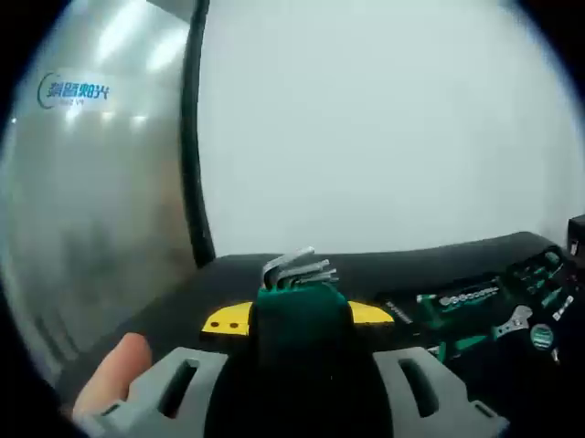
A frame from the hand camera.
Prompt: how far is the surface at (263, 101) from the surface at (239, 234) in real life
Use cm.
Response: Around 42.3 cm, point to point.

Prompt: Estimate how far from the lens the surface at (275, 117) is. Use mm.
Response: I'd estimate 496 mm.

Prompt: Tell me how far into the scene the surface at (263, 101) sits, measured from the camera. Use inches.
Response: It's roughly 19.5 in from the lens.

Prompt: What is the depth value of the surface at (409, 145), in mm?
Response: Roughly 412 mm.

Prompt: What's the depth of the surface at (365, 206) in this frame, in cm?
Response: 48.5 cm.

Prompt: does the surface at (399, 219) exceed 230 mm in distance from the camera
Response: yes

